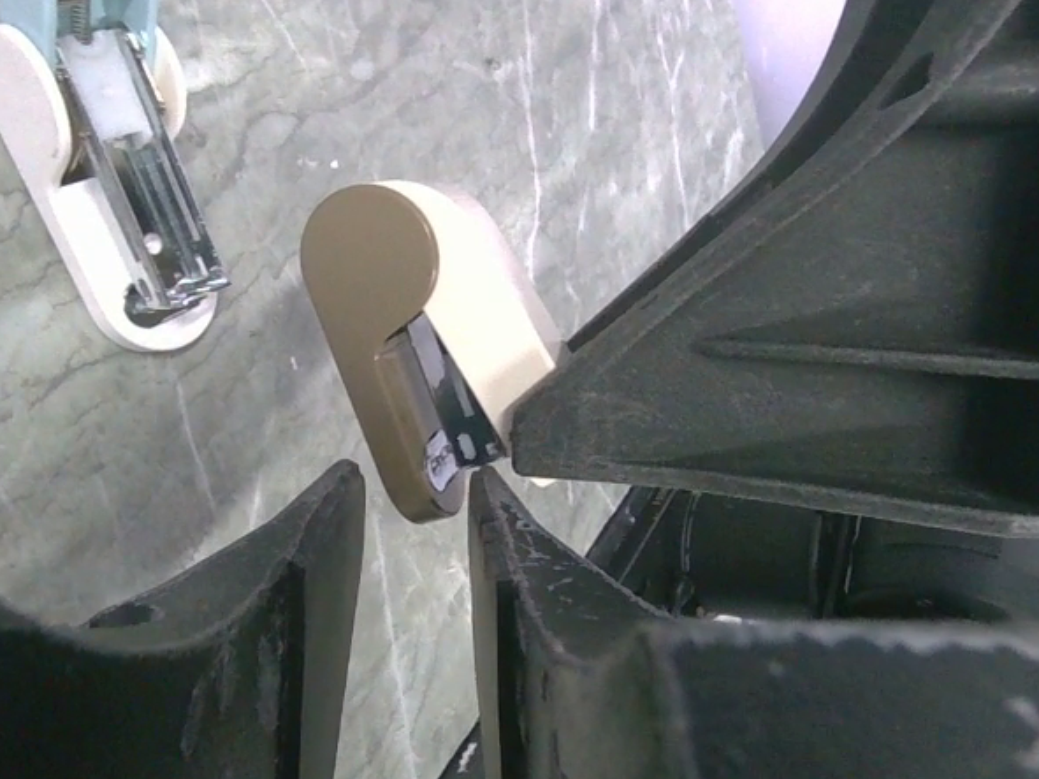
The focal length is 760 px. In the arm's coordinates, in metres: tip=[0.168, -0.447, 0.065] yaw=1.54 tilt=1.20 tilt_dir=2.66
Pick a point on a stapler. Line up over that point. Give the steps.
Stapler: pixel (438, 326)
Where the gripper would land: (413, 480)
Offset right in the picture ~ -0.013 m (measured parallel to the ground, though from here the point appears right of the landing spot)
Offset up in the picture ~ 0.027 m
Picture right, in the arm's axes = (cos(yaw), sin(yaw)) = (cos(1.54), sin(1.54)) = (0.031, 1.000)
Picture up, in the arm's axes = (-sin(yaw), cos(yaw)) = (-1.000, 0.031)
Move = offset right * picture right + offset up * picture up = -0.013 * (0.031, 1.000) + 0.027 * (-1.000, 0.031) = (-0.027, -0.012) m
Goal = tip + move = (0.168, -0.447) + (-0.027, -0.012) = (0.141, -0.459) m
Distance to move = sqrt((-0.027)**2 + (-0.012)**2) = 0.030 m
Lined up before moving (within 0.02 m)? 0.030 >= 0.02, so no
